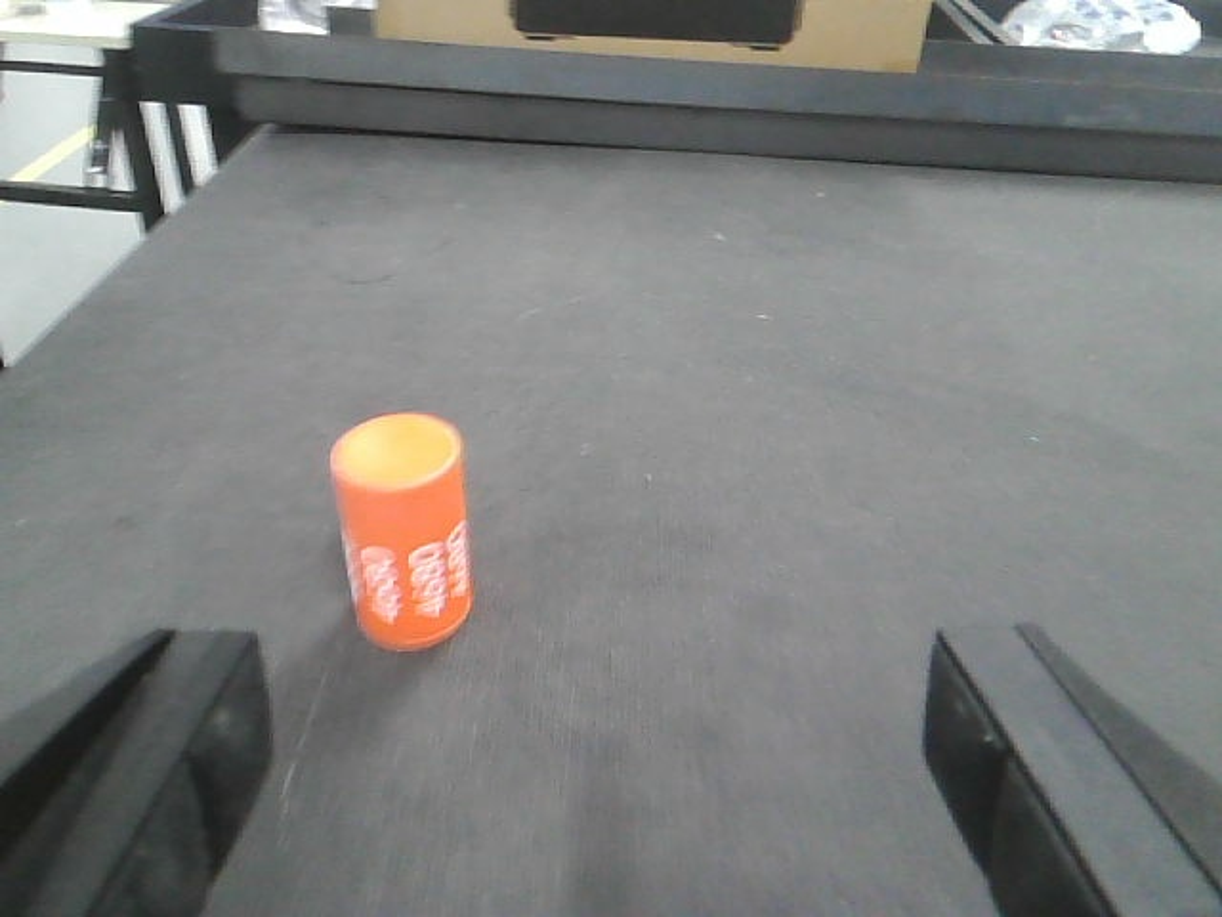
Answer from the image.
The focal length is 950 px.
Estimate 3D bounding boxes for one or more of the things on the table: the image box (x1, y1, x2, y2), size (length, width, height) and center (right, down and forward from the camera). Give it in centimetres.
orange cylindrical can: [330, 413, 474, 650]; [4.4, 4.1, 7.9]; [-7.6, 3.1, 35.4] cm

